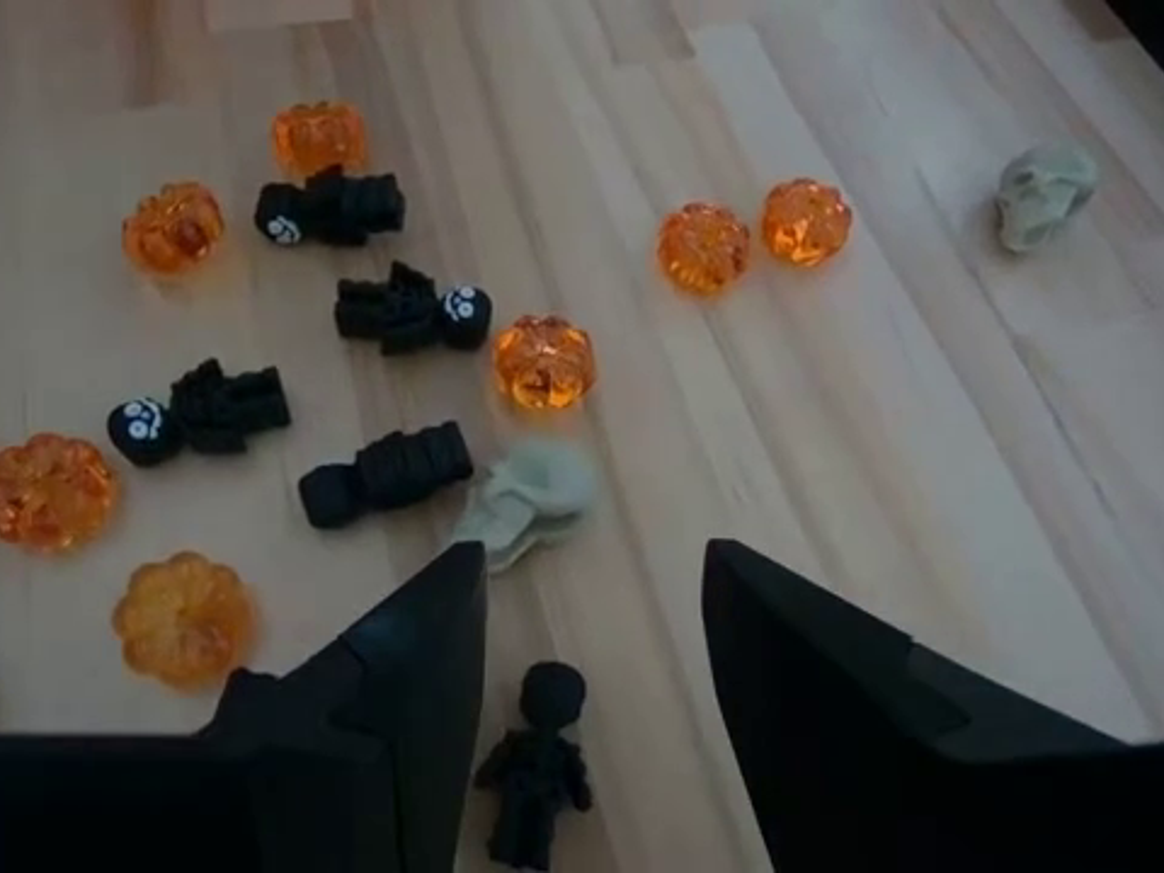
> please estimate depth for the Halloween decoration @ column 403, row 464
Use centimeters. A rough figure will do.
16 centimeters
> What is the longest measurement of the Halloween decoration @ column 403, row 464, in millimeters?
34 millimeters
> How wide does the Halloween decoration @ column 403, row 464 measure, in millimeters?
13 millimeters
